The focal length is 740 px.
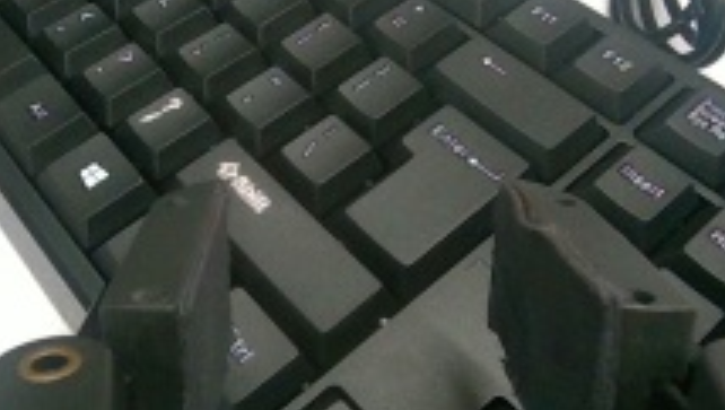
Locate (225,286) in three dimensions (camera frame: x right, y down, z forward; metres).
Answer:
(-0.018, 0.011, 0.095)

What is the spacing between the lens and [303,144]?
0.146m

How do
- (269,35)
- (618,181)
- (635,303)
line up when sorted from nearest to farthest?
(635,303), (618,181), (269,35)

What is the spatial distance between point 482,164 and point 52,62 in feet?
0.330

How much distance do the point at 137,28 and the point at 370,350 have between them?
0.096m

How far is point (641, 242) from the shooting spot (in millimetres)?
137

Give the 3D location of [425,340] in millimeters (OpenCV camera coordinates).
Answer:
(10, 23, 127)

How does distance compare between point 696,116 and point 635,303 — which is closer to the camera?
point 635,303

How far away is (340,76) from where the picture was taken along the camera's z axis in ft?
0.525

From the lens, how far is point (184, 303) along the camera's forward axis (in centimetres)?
7.1

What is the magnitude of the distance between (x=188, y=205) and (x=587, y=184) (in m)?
0.082

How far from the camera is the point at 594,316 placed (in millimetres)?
74

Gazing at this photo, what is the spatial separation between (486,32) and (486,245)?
0.185 feet

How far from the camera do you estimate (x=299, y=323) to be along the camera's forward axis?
0.416ft

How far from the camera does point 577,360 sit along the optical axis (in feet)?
0.254

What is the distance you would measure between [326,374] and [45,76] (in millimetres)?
94

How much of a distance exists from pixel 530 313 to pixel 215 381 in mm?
38

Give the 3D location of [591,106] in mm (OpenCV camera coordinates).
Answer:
(47, -20, 158)

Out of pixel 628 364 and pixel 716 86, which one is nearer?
pixel 628 364

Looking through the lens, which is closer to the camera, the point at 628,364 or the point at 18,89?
the point at 628,364

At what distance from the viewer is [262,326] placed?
0.125 meters

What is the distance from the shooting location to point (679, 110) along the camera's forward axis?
0.494 ft

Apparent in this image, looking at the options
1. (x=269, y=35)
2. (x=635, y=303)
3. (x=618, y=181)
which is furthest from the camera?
(x=269, y=35)
